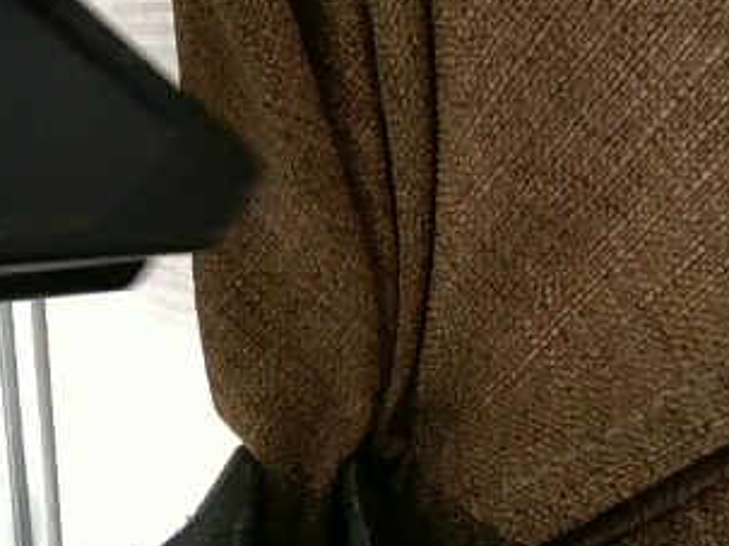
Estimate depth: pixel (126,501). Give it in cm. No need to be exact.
21 centimeters
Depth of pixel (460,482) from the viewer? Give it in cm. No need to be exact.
13 centimeters
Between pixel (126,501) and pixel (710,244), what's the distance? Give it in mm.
151 millimeters
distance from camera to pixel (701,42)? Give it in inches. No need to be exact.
4 inches
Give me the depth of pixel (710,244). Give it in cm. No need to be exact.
10 centimeters
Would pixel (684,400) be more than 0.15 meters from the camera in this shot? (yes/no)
no
